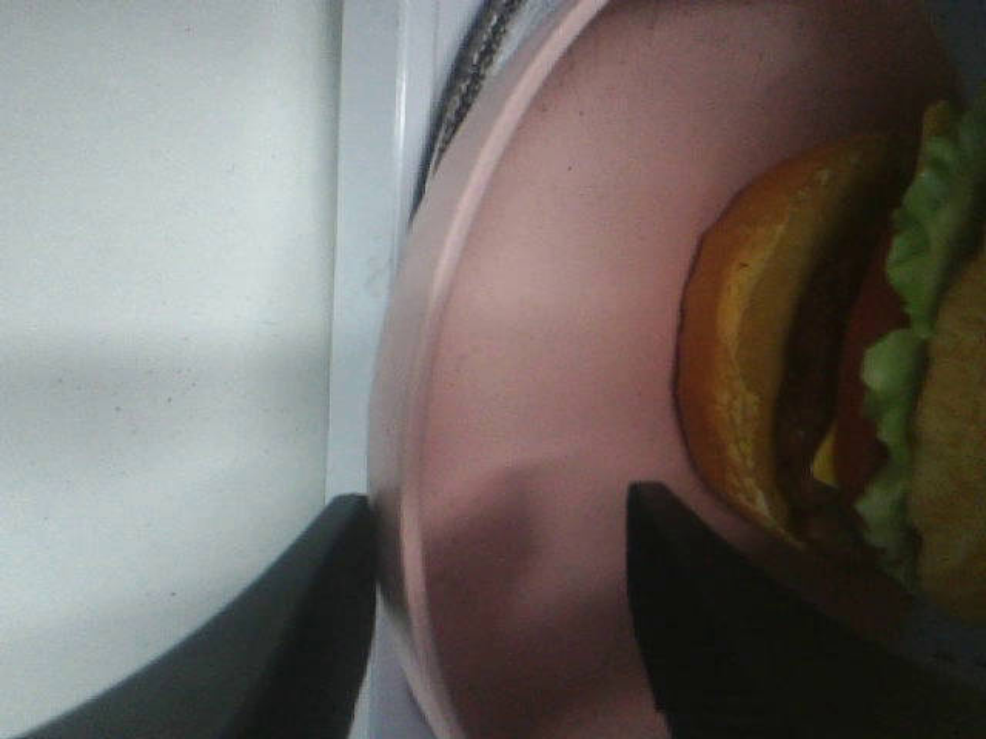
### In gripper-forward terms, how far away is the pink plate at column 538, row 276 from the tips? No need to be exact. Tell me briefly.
4 cm or so.

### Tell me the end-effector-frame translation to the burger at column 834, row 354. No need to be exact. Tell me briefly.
Should be 7 cm to the right, 1 cm up and 5 cm forward.

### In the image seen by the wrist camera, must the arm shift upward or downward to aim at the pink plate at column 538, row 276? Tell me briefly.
Move the hand up.

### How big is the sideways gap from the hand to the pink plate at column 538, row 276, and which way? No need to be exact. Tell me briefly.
1 cm to the right to line up with the pink plate at column 538, row 276.

